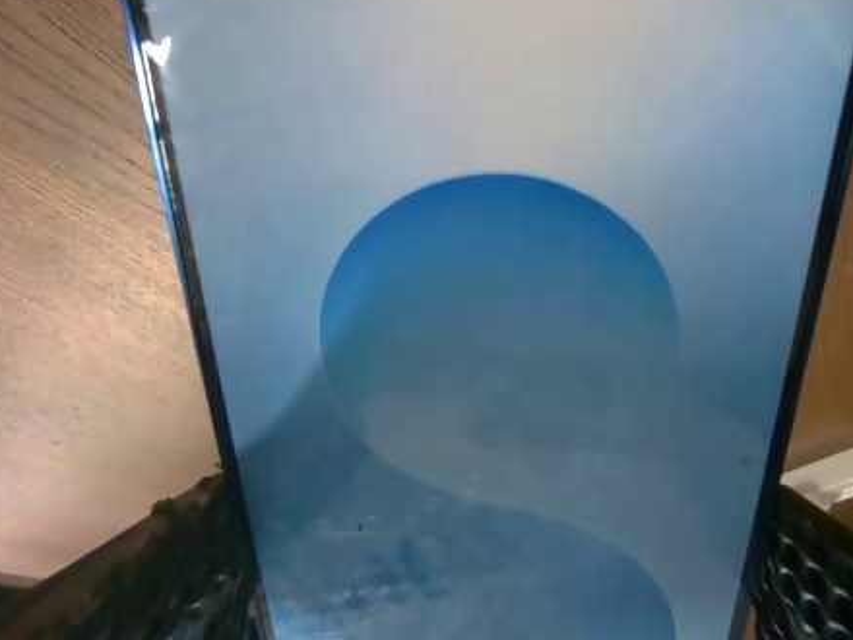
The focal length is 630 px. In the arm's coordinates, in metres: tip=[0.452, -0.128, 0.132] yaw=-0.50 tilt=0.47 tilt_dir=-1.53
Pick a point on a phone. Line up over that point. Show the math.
Phone: at (503, 138)
Where the gripper would land: (509, 515)
Error right in the image: about 0.004 m
Error up in the image: about 0.050 m
Image right, in the arm's axes = (cos(yaw), sin(yaw)) = (cos(-0.50), sin(-0.50)) = (0.878, -0.479)
Image up, in the arm's axes = (-sin(yaw), cos(yaw)) = (0.479, 0.878)
Move = error right * image right + error up * image up = 0.004 * (0.878, -0.479) + 0.050 * (0.479, 0.878) = (0.027, 0.042) m
Goal = tip + move = (0.452, -0.128) + (0.027, 0.042) = (0.479, -0.086) m
Distance to move = sqrt(0.027^2 + 0.042^2) = 0.050 m
Lined up already (within 0.02 m)? 0.050 >= 0.02, so no
